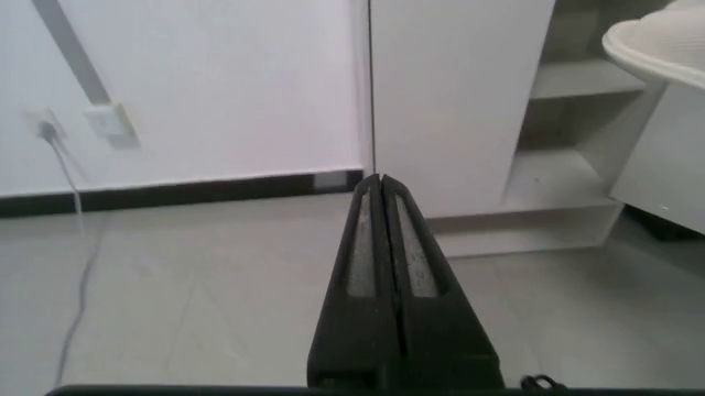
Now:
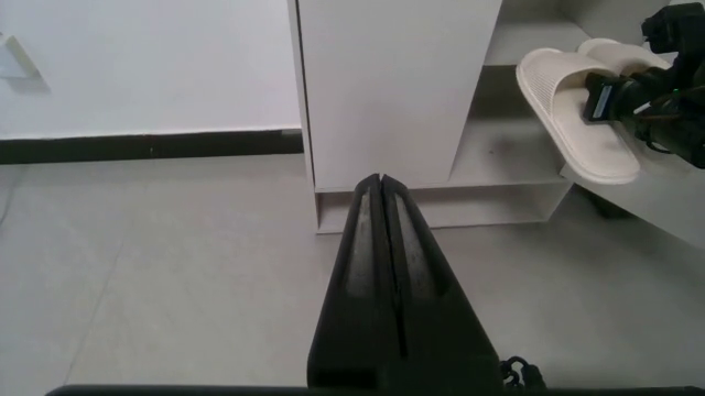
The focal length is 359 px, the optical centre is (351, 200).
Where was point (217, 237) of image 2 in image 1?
[283, 269]
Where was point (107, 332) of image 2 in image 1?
[188, 359]
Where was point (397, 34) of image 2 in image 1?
[454, 77]
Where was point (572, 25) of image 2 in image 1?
[605, 61]
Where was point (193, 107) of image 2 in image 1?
[259, 153]
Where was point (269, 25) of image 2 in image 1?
[329, 80]
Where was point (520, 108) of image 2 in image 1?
[565, 141]
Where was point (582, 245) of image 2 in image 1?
[639, 268]
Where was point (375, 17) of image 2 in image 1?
[436, 64]
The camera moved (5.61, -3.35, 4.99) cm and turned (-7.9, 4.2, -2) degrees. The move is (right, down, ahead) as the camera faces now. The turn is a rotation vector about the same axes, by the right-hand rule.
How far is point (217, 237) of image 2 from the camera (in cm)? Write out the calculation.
In image 1: (283, 269)
Lens distortion: small
With the camera's turn undone = (283, 269) rotated by (7.9, -4.2, 2) degrees = (255, 217)
Shift in x = 255 - 217 = 38 px
Pixels from centre = 255 - 351 = -96 px
Depth = (focal length * move right - pixels from centre * move ahead) / shift = (359 * 5.61 - (-96) * 4.99) / 38 = (2013.99 - (-479.04)) / 38 = 2493.03 / 38 = 65.6 cm
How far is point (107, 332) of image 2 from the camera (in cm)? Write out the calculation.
In image 1: (188, 359)
Lens distortion: small
With the camera's turn undone = (188, 359) rotated by (7.9, -4.2, 2) degrees = (160, 301)
Shift in x = 160 - 107 = 53 px
Pixels from centre = 160 - 351 = -191 px
Depth = (focal length * move right - pixels from centre * move ahead) / shift = (359 * 5.61 - (-191) * 4.99) / 53 = (2013.99 - (-953.09)) / 53 = 2967.08 / 53 = 56.0 cm
